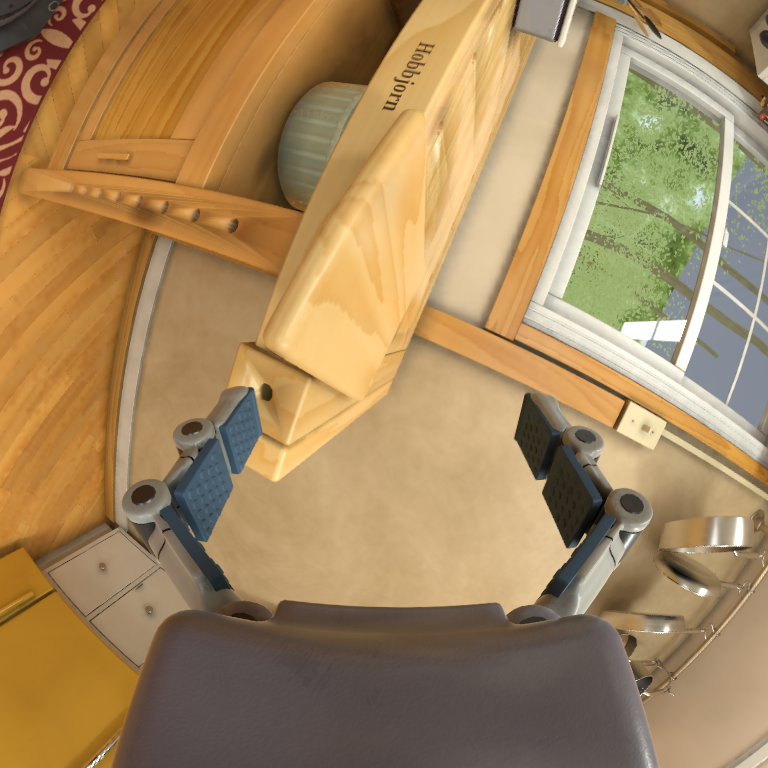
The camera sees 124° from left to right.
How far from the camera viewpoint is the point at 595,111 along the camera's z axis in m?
0.569

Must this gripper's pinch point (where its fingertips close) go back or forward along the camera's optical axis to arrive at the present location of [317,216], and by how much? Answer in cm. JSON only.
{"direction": "forward", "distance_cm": 11.6}

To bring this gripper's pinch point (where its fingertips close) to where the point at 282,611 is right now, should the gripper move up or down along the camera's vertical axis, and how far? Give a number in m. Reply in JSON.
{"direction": "down", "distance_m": 0.025}

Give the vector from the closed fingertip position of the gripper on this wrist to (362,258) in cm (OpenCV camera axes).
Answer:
(-1.5, -8.7, 6.4)

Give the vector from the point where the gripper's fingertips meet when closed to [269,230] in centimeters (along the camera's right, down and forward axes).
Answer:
(-10.3, -14.6, 14.2)

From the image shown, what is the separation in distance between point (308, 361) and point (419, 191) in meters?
0.160

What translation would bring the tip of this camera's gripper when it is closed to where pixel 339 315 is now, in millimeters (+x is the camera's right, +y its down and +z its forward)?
(-29, -53, 72)

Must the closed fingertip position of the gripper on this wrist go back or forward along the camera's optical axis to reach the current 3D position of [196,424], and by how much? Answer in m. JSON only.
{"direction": "back", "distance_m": 0.032}

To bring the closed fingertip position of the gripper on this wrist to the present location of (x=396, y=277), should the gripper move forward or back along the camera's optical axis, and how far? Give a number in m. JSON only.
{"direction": "forward", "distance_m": 0.163}

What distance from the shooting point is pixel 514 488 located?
0.748m

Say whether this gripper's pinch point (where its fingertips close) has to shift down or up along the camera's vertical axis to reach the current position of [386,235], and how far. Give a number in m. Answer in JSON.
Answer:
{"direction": "up", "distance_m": 0.111}

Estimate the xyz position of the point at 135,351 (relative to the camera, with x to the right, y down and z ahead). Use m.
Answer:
(-0.780, -0.102, 0.925)

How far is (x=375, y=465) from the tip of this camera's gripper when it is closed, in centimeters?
69.5

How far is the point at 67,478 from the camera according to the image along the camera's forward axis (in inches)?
33.79

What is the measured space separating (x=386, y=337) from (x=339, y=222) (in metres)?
0.214

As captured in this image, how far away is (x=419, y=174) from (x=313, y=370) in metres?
0.159

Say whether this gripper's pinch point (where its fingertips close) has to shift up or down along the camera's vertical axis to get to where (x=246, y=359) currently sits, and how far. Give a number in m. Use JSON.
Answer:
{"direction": "up", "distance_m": 0.032}

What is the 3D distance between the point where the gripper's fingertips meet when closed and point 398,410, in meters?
0.644

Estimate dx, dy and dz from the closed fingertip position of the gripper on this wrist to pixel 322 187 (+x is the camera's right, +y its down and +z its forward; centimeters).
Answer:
(-5.1, -16.8, 11.2)

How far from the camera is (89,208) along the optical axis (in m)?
0.335
